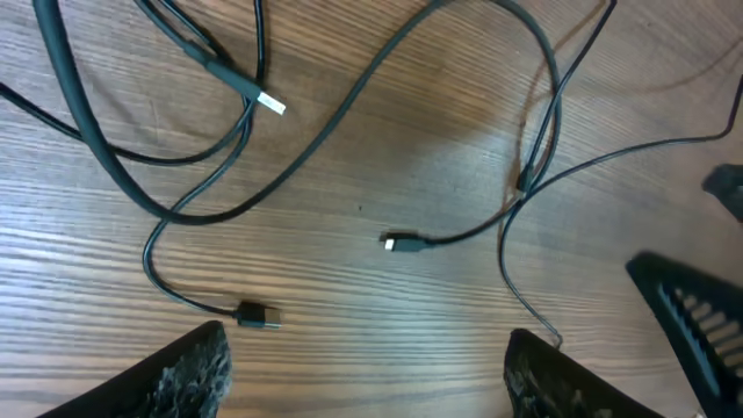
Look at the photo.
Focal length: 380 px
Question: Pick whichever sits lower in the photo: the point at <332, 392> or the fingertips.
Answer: The point at <332, 392>

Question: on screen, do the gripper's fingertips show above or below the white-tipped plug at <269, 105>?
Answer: Below

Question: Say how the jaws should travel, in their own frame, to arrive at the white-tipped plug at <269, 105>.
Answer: Left by 5.2cm, then up by 3.6cm, then forward by 12.6cm

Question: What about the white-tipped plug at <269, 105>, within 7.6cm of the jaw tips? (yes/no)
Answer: No

